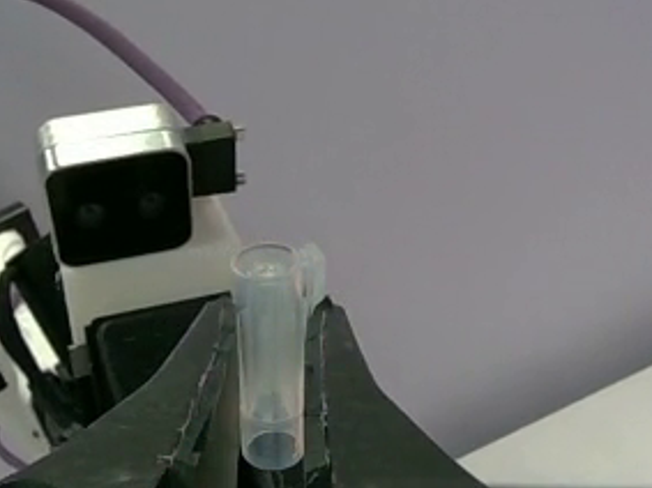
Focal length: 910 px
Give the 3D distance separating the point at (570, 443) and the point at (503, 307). Around 14.4 centimeters
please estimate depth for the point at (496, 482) Around 82.3 centimeters
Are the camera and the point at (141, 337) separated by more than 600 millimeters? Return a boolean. False
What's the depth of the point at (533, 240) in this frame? Around 88.9 centimeters
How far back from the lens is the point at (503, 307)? Around 89.8 centimeters
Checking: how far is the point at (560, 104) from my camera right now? Around 86.3 centimeters
